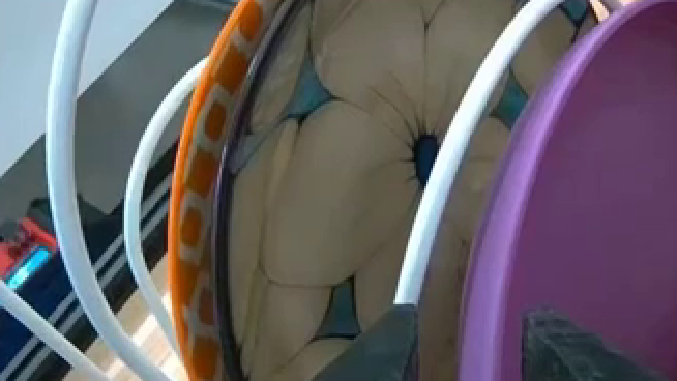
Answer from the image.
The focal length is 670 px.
Q1. Do you see a purple plate anywhere?
A1. Yes

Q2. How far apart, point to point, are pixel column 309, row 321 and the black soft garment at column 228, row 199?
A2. Not found

Q3. I'm checking: pixel column 671, row 34 further than 9 cm from the camera?
A3. Yes

